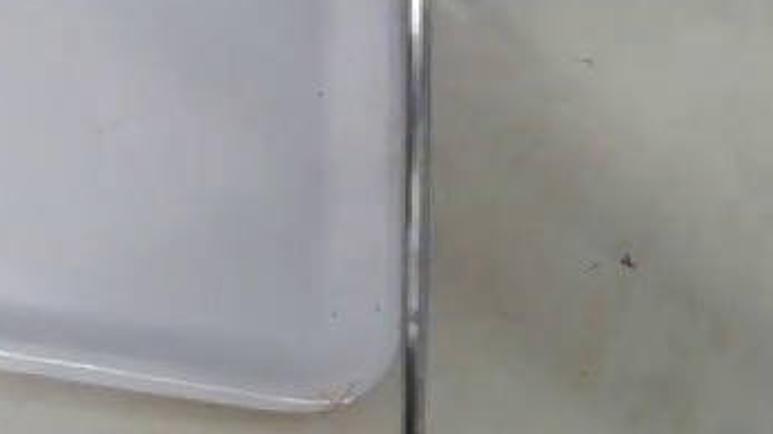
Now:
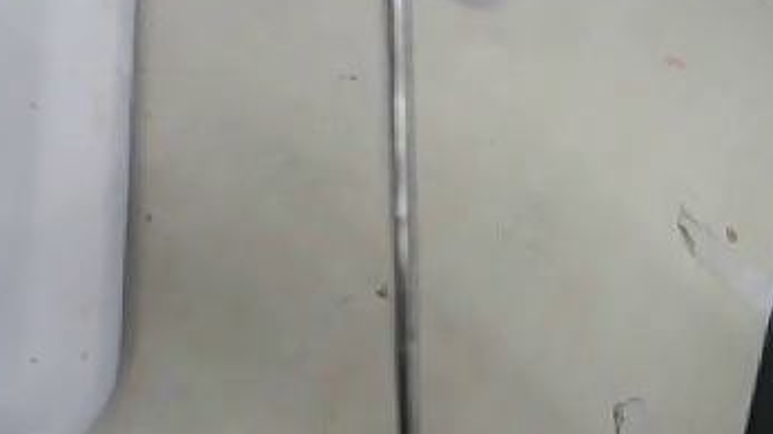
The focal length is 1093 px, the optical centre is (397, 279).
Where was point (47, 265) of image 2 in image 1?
[340, 232]
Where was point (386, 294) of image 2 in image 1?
[631, 263]
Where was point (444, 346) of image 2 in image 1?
[687, 312]
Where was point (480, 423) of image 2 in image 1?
[725, 386]
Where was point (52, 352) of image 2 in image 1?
[348, 307]
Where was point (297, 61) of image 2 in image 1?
[539, 48]
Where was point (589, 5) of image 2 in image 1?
out of view
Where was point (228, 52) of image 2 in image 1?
[478, 42]
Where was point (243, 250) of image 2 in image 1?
[501, 220]
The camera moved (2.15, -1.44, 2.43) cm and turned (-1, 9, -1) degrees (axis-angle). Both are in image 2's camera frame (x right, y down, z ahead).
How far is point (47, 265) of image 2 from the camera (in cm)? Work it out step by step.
Match in image 1: (340, 232)
Lens distortion: small
Without the rotation = (340, 232) rotated by (1, -9, 1) degrees = (166, 209)
Parallax in x = 166 − 47 = 119 px
Pixels from centre = 166 − 397 = -231 px
Depth = (focal length × move right − pixels from centre × move ahead) / parallax = (1093 × 2.15 − (-231) × 2.43) / 119 = (2349.95 − (-561.33)) / 119 = 2911.28 / 119 = 24.5 cm
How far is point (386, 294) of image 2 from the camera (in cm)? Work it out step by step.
Match in image 1: (631, 263)
Lens distortion: small
Without the rotation = (631, 263) rotated by (1, -9, 1) degrees = (456, 247)
Parallax in x = 456 − 386 = 70 px
Pixels from centre = 456 − 397 = 59 px
Depth = (focal length × move right − pixels from centre × move ahead) / parallax = (1093 × 2.15 − 59 × 2.43) / 70 = (2349.95 − 143.37) / 70 = 2206.58 / 70 = 31.5 cm
